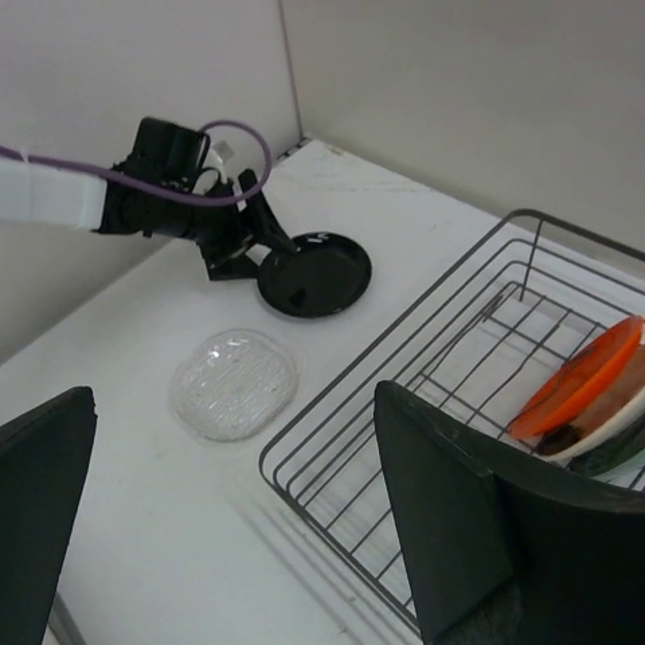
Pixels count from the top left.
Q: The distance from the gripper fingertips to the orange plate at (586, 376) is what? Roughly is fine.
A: 388 millimeters
